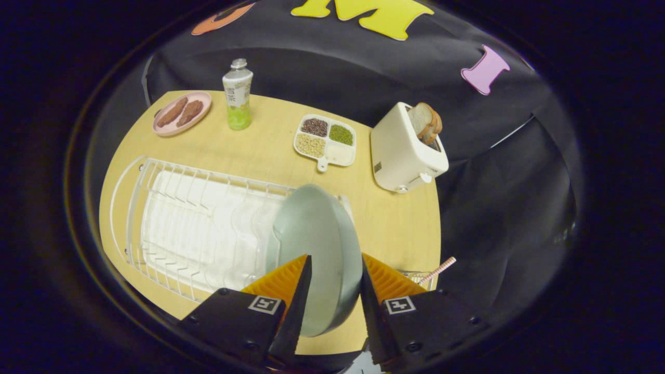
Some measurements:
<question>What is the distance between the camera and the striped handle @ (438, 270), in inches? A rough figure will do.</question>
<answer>roughly 10 in</answer>
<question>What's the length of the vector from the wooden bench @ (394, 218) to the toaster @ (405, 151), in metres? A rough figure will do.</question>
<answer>roughly 0.23 m</answer>
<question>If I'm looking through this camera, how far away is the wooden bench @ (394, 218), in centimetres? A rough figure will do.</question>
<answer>roughly 46 cm</answer>
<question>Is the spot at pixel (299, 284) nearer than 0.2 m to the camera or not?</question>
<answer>yes</answer>
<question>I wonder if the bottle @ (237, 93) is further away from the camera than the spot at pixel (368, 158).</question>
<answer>no</answer>
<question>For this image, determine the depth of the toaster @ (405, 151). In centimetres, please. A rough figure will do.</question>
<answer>roughly 34 cm</answer>
